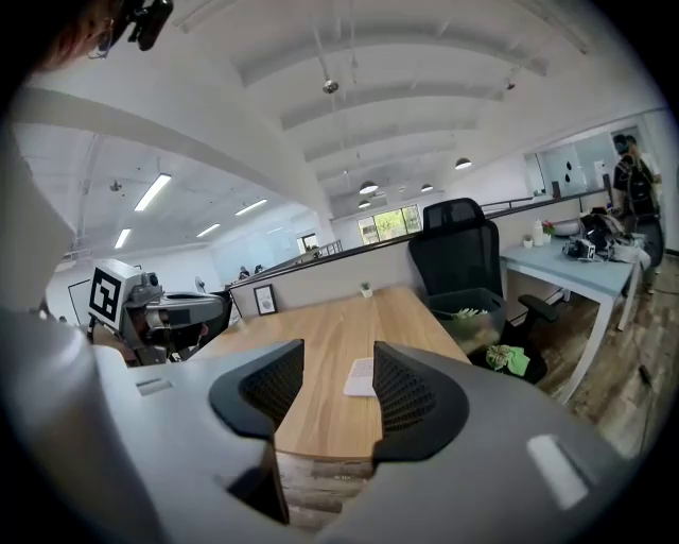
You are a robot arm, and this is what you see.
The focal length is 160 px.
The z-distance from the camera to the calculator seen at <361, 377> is 36 centimetres.
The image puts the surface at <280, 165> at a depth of 240 centimetres.
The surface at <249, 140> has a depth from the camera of 152 centimetres.
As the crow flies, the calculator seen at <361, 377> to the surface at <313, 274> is 70 centimetres.
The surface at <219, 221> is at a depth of 479 centimetres.
